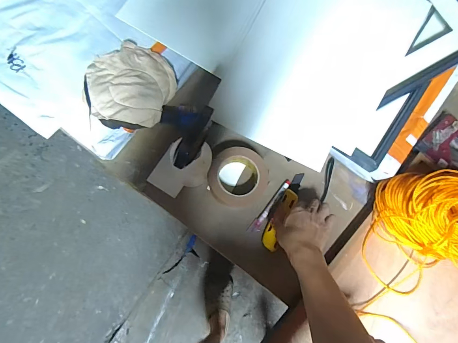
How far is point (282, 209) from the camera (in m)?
0.607
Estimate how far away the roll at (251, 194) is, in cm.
59.9
